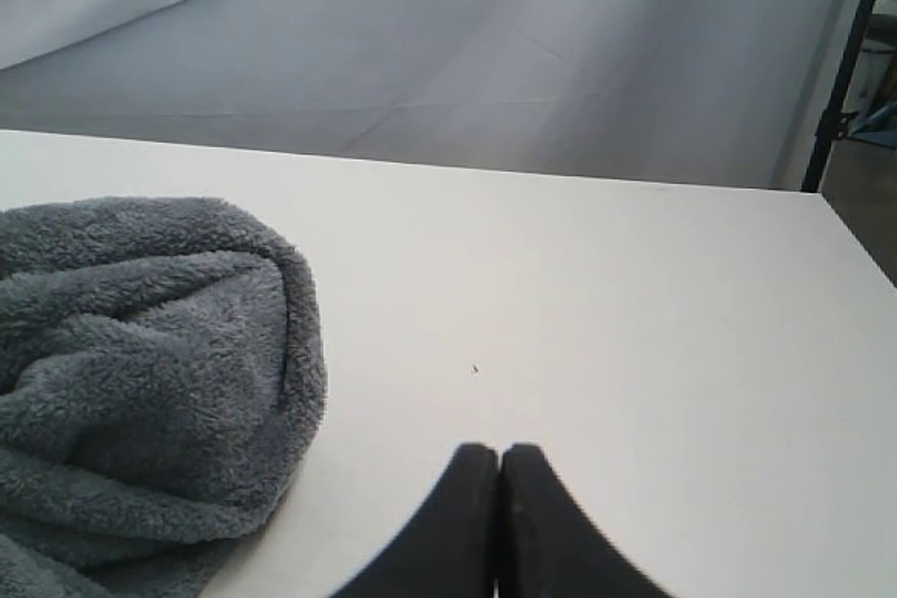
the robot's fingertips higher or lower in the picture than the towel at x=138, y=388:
lower
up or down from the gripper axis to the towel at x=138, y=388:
down
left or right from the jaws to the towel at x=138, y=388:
left
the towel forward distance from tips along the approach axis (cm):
12
